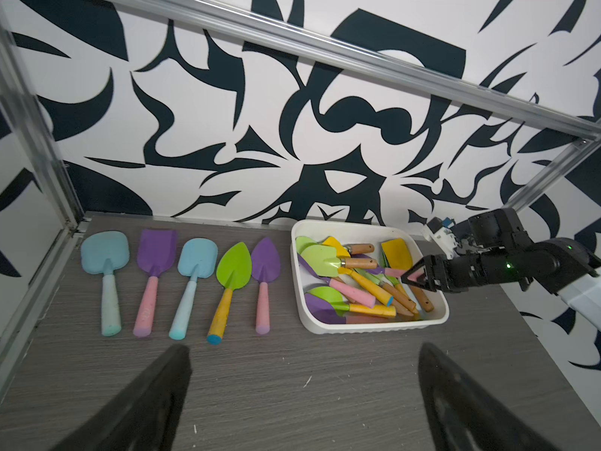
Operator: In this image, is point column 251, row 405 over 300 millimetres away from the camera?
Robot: Yes.
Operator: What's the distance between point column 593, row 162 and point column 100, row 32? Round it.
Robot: Just about 111 centimetres.
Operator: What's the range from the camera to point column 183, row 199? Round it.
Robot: I'd say 59 centimetres.
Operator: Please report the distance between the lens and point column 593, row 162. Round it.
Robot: Its depth is about 66 centimetres.
